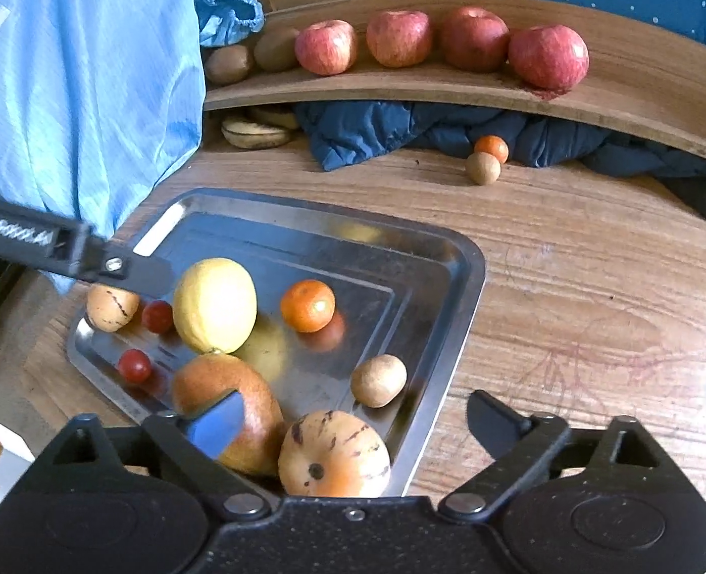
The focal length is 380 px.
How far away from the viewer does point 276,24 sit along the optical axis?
1.205ft

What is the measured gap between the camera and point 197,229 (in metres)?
0.328

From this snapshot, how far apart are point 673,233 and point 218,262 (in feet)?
1.139

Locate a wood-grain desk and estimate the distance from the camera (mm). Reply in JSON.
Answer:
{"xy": [578, 279], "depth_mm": 221}

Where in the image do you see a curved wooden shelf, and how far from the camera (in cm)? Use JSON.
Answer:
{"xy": [629, 92], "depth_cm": 24.4}

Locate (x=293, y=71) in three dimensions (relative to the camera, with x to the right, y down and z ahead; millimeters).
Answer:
(-67, -243, 371)

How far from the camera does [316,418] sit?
15.7 centimetres

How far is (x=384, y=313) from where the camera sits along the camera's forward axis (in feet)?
0.771

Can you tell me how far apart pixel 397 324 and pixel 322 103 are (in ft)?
0.799

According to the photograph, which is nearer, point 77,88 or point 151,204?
point 77,88

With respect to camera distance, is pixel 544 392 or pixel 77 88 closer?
pixel 544 392

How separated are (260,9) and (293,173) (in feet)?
0.703

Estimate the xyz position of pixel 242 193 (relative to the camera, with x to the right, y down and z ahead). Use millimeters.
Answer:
(-99, -85, 323)

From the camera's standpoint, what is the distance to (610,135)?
252 millimetres

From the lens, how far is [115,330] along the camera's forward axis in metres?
0.262

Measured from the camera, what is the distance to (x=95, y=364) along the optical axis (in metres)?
0.244

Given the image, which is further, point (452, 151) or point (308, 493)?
point (452, 151)

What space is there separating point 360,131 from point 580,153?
0.664ft

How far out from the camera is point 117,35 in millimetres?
291
